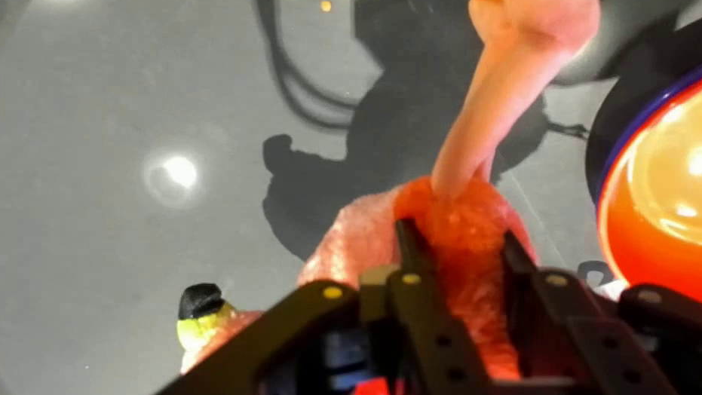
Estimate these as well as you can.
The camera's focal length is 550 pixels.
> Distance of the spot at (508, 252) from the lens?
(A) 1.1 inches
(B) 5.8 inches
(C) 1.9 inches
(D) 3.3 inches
B
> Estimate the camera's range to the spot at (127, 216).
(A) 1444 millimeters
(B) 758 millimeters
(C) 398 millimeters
C
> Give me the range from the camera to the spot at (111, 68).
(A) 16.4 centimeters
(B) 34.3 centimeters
B
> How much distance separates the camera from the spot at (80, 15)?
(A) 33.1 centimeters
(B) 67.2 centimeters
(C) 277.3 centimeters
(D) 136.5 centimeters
A
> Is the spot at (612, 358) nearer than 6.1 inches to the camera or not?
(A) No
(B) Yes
B
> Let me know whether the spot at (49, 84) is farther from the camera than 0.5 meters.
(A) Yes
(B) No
B
